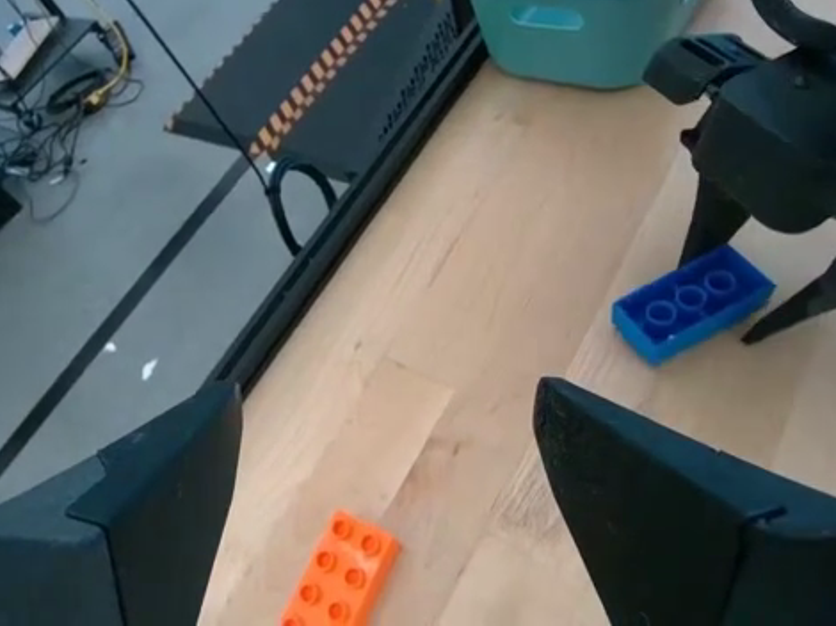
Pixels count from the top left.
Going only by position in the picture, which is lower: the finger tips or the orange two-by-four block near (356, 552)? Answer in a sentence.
The orange two-by-four block near (356, 552) is lower in the picture.
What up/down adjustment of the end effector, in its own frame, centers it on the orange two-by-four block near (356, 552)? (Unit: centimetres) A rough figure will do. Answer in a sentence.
For the arm to point straight at the orange two-by-four block near (356, 552), its up/down shift in the gripper's own frame is 14 cm down.
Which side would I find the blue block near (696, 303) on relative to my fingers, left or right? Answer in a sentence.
To line up with the blue block near (696, 303), the gripper must shift right.
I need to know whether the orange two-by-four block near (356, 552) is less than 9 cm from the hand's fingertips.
no
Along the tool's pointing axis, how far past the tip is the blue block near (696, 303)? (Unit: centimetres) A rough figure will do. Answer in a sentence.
Counting only the direction the gripper points, the blue block near (696, 303) is ahead of the jaw tips by 17 cm.
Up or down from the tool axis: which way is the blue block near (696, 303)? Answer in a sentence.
In gripper coordinates, pointing straight at the blue block near (696, 303) requires the gripper to move down.
